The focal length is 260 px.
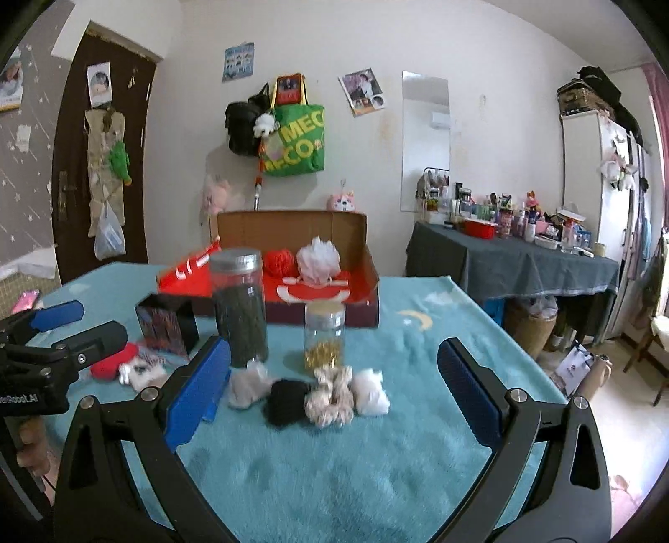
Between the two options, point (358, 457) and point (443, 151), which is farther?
point (443, 151)

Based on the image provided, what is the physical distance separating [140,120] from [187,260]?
1.665 meters

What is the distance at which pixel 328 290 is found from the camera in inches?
19.27

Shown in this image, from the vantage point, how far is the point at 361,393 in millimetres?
212

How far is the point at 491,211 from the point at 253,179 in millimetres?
1407

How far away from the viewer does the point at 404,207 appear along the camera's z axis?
4.690 ft

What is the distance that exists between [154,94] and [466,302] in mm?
2209

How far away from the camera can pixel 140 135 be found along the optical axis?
49.95 inches

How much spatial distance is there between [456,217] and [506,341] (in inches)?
41.86

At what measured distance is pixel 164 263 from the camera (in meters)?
1.596

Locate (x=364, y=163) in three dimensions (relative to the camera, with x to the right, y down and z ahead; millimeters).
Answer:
(183, -582, 1370)

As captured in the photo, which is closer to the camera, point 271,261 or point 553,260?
point 271,261

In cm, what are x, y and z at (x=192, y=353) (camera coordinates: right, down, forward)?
(-17.5, 10.9, 27.6)

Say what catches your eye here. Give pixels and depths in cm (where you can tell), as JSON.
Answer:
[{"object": "teal fleece cloth", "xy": [335, 460], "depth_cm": 15.9}, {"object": "white mesh puff", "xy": [318, 257]}, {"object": "cluttered side table", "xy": [514, 259], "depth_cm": 79.2}, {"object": "red yarn ball", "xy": [280, 261], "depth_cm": 54.1}, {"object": "green tote", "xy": [297, 142], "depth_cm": 116.0}, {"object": "mirror", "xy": [427, 142]}]

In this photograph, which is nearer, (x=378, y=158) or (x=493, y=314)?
(x=493, y=314)

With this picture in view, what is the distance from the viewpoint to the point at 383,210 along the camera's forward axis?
56.74 inches

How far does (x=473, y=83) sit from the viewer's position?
115.9cm

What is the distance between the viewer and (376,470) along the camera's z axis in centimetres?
14.8
